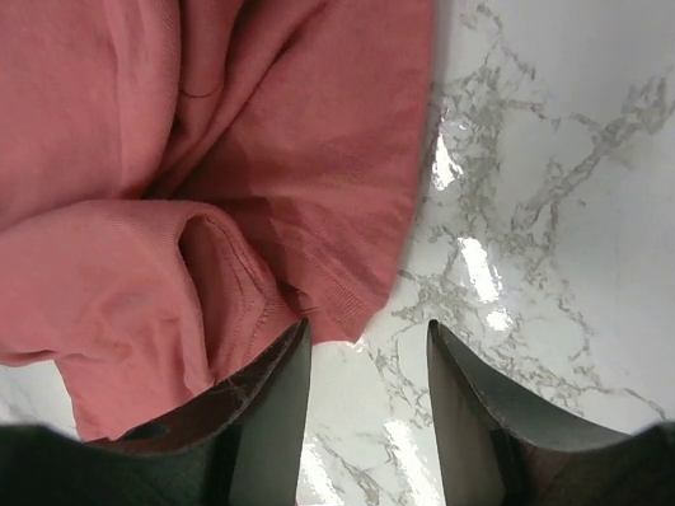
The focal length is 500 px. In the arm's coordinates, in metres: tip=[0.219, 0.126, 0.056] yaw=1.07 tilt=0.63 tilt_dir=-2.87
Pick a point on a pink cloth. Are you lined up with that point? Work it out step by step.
Pink cloth: pixel (244, 95)
Going straight down, the gripper lands at: (424, 273)
Gap right in the picture ≈ -0.063 m
Gap up in the picture ≈ 0.063 m
Picture right, in the arm's axes = (cos(yaw), sin(yaw)) = (cos(1.07), sin(1.07)) = (0.480, 0.877)
Picture up, in the arm's axes = (-sin(yaw), cos(yaw)) = (-0.877, 0.480)
Move = gap right * picture right + gap up * picture up = -0.063 * (0.480, 0.877) + 0.063 * (-0.877, 0.480) = (-0.085, -0.025) m
New position = tip + move = (0.219, 0.126) + (-0.085, -0.025) = (0.134, 0.101) m
Distance to move = sqrt((-0.085)^2 + (-0.025)^2) = 0.089 m
Lined up (within 0.02 m)? 0.089 >= 0.02, so no
